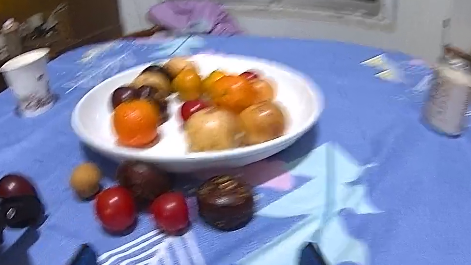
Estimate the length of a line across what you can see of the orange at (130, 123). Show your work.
Real size ≈ 4.1 cm
Edge pixels: (112, 123), (158, 123)
Apparent size = 158 − 112 = 46 px
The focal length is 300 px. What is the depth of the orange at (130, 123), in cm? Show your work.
Distance = focal length × real size / apparent size = 300 × 4.1 / 46 = 26.7 cm
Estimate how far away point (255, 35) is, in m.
1.323
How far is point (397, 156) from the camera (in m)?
0.250
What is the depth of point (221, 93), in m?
0.277
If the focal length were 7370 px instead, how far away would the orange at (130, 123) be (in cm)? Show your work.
Distance = focal length × real size / apparent size = 7370 × 4.1 / 46 = 656.9 cm
